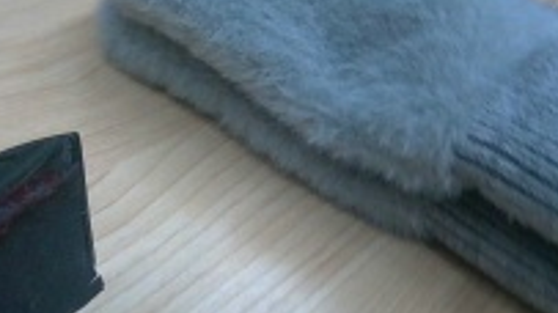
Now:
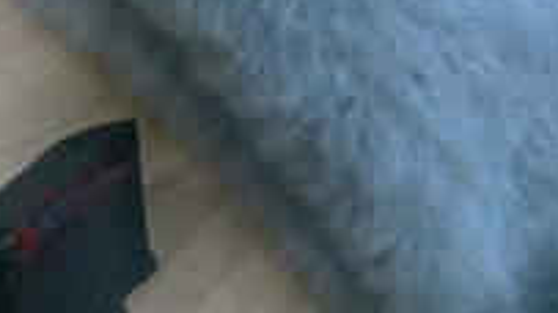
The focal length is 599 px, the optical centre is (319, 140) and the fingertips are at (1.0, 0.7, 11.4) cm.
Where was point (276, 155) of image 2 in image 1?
[266, 102]
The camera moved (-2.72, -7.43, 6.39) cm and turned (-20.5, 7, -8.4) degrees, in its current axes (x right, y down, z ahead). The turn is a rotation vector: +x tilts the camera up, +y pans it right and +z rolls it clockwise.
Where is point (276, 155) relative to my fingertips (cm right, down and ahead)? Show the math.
Same point in image 1: (266, 102)
Lens distortion: small
With the camera's turn undone = (266, 102) rotated by (20.5, -7, 8.4) degrees = (206, -145)
Disparity in y = -145 − 155 = -300 px
Pixels from centre = -145 − 140 = -285 px
Depth = (focal length × move down − pixels from centre × move ahead) ÷ disparity = (599 × (-7.43) − (-285) × 6.39) ÷ (-300) = (-4450.57 − (-1821.15)) ÷ (-300) = -2629.42 ÷ (-300) = 8.8 cm
Right of the camera = (x − centre x) × depth ÷ focal length = (276 − 319) × 8.8 ÷ 599 = -0.6 cm
Down from the camera = (y − centre y) × depth ÷ focal length = (155 − 140) × 8.8 ÷ 599 = 0.2 cm
From the fingertips = (right, down, depth) − fingertips = (-0.6, 0.2, 8.8) − (1.0, 0.7, 11.4) = (-1.6, -0.5, -2.6) cm
If I closed now, would that point be between the fingertips? maybe
